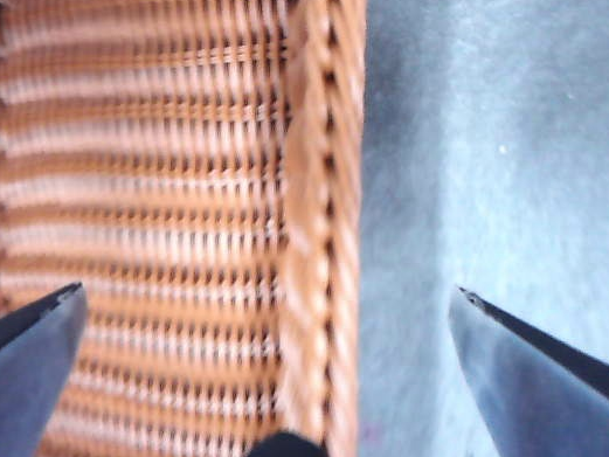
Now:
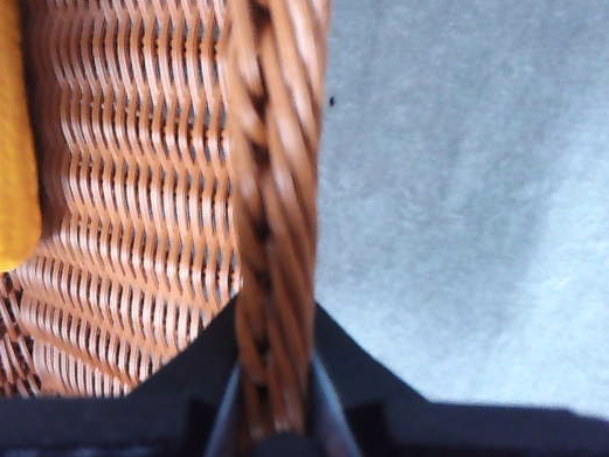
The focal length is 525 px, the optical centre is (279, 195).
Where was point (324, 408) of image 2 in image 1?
on the gripper
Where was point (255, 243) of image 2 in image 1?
moved
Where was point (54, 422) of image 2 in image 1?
on the gripper
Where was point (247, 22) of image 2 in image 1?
moved
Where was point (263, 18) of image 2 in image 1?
moved
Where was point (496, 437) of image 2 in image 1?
on the gripper
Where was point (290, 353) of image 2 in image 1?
on the gripper
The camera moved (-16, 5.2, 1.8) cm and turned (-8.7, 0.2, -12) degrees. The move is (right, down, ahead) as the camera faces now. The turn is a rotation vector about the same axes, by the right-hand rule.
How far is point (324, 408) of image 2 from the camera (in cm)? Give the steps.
Match in image 1: it moves with the camera, so can't triangulate
Depth by eye ~ 8.0 cm
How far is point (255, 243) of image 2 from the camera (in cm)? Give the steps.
Match in image 1: it moved, so can't triangulate
Depth by eye ~ 9.1 cm
